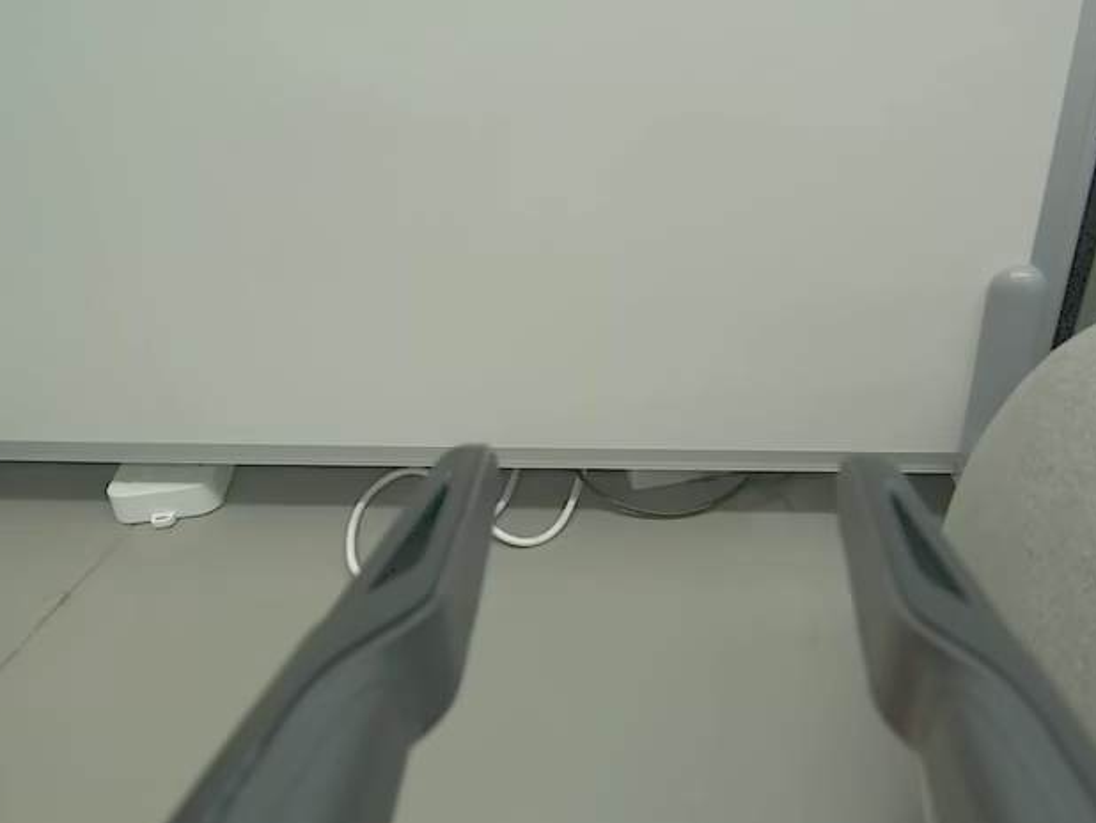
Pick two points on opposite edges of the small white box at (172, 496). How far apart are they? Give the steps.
Actual size: about 9.9 cm
Edges: (107, 495), (224, 497)
Size in the image = sqrt((224 - 107)^2 + (497 - 495)^2) = 117 px
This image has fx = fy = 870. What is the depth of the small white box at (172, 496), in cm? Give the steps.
Distance from the camera = focal length * actual size / size in the image = 870 * 9.9 / 117 = 73.6 cm
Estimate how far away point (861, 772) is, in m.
0.553
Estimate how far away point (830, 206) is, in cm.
58.7
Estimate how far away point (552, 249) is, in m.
0.616
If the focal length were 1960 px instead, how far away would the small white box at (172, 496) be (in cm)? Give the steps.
Distance from the camera = focal length * actual size / size in the image = 1960 * 9.9 / 117 = 165.8 cm
